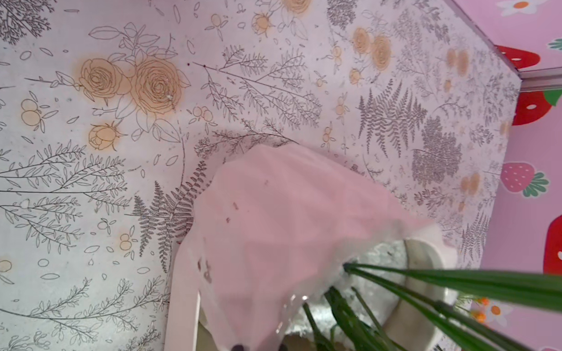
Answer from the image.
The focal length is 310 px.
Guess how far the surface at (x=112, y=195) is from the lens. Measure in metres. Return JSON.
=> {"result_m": 0.232}
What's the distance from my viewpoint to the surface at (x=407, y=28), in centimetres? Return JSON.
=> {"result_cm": 41.9}
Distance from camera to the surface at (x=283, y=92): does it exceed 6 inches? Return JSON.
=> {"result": true}
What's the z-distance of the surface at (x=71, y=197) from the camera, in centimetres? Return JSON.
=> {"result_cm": 21.6}
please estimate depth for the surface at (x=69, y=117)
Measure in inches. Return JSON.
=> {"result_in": 8.2}
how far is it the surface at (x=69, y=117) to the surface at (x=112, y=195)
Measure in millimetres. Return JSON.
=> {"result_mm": 60}
